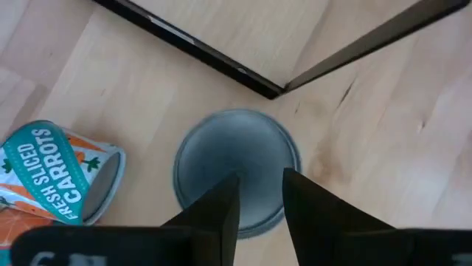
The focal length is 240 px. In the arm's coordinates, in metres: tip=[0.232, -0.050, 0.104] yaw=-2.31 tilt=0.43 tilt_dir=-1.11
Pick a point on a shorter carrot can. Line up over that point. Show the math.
Shorter carrot can: at (63, 168)
Where the gripper would land: (228, 161)
Gap right in the image ≈ -0.114 m
Gap up in the image ≈ 0.000 m
Image right, in the arm's axes = (cos(yaw), sin(yaw)) = (cos(-2.31), sin(-2.31)) = (-0.674, -0.739)
Image up, in the arm's axes = (-sin(yaw), cos(yaw)) = (0.739, -0.674)
Move = gap right × image right + gap up × image up = -0.114 × (-0.674, -0.739) + 0.000 × (0.739, -0.674) = (0.077, 0.084) m
Goal = tip + move = (0.232, -0.050) + (0.077, 0.084) = (0.309, 0.034) m
Distance to move = √(0.077² + 0.084²) = 0.114 m
Lined up before the move (within 0.02 m)? 0.114 ≥ 0.02, so no
